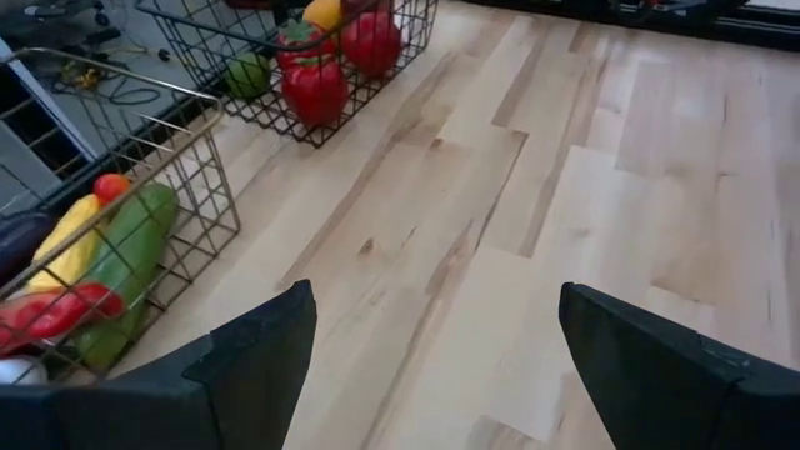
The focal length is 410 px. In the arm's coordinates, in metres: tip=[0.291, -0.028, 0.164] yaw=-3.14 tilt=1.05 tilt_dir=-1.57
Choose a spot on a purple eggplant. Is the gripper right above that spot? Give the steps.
Purple eggplant: at (26, 226)
Going straight down, the gripper lands at: (423, 447)
Offset right in the image: about -0.315 m
Offset up in the image: about 0.152 m
Image right, in the arm's axes = (cos(yaw), sin(yaw)) = (cos(-3.14), sin(-3.14)) = (-1.000, -0.002)
Image up, in the arm's axes = (-sin(yaw), cos(yaw)) = (0.002, -1.000)
Move = offset right * image right + offset up * image up = -0.315 * (-1.000, -0.002) + 0.152 * (0.002, -1.000) = (0.315, -0.151) m
Target = tip + move = (0.291, -0.028) + (0.315, -0.151) = (0.606, -0.179) m
Distance to move = sqrt(0.315^2 + (-0.151)^2) = 0.349 m
Lined up (within 0.02 m)? 0.349 >= 0.02, so no
